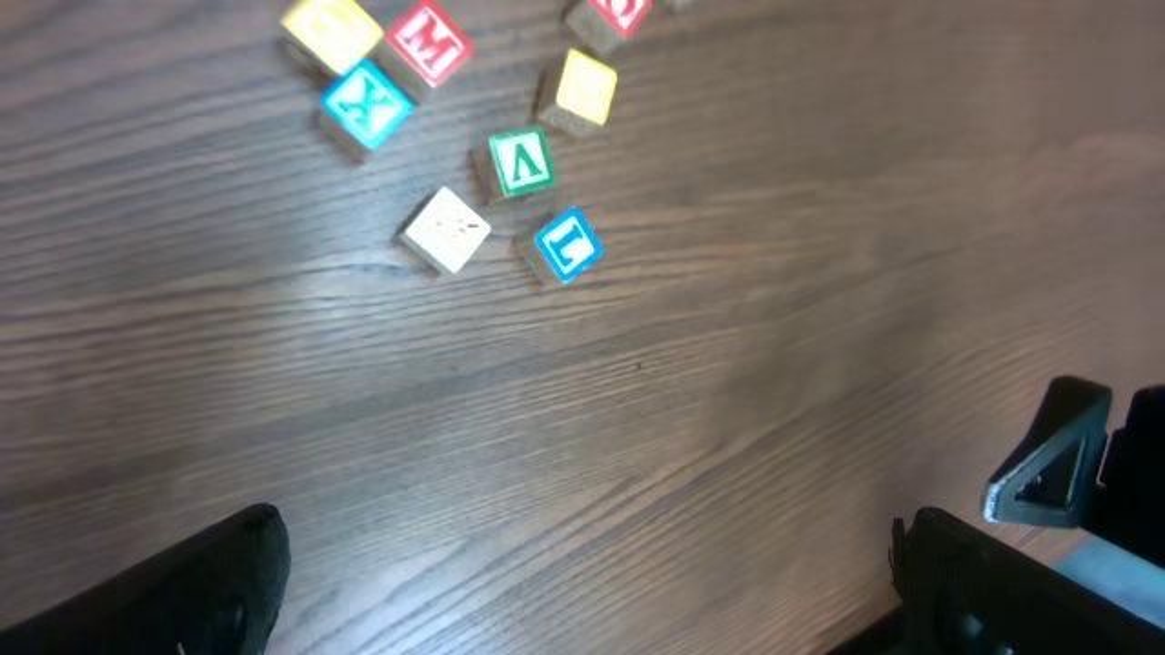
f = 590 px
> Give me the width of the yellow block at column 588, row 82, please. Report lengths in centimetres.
2.9 centimetres
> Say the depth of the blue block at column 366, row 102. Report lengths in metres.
0.263 metres
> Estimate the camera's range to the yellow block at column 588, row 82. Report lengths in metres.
0.310 metres
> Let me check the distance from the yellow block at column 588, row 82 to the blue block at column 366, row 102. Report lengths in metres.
0.114 metres
